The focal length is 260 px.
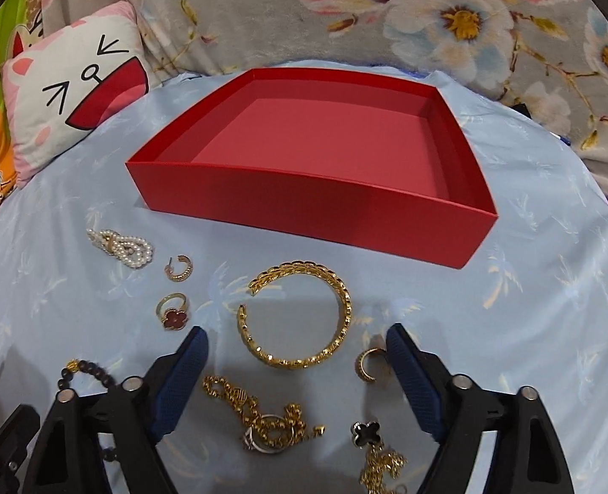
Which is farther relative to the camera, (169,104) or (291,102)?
(169,104)

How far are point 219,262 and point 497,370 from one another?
0.18 metres

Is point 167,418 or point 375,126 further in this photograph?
point 375,126

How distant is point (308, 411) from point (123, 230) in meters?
0.19

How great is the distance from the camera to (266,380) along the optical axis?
0.362 feet

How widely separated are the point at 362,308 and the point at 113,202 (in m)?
0.23

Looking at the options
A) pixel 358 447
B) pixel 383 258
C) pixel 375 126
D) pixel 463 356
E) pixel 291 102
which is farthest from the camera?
pixel 291 102

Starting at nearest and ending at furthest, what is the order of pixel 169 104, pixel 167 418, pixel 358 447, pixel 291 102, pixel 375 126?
pixel 167 418 → pixel 358 447 → pixel 375 126 → pixel 291 102 → pixel 169 104

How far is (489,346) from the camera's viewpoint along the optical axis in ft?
0.37

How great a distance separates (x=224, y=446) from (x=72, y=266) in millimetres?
182

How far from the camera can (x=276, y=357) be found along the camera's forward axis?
0.386 ft

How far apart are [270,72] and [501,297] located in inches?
13.79

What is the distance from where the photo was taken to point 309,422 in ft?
0.32

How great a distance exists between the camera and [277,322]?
0.425ft

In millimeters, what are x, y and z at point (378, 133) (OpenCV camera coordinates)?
(79, -121, 252)

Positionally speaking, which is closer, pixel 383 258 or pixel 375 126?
pixel 383 258

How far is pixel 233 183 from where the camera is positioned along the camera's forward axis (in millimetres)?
144

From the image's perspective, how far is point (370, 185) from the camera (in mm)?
122

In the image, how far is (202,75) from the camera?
445mm

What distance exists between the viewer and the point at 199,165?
5.42 inches

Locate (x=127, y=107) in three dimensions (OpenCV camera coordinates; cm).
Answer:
(-32.8, -26.9, 35.9)

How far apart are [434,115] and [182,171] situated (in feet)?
0.89

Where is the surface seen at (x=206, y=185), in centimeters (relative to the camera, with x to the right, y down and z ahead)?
(-5.9, -3.8, 14.9)
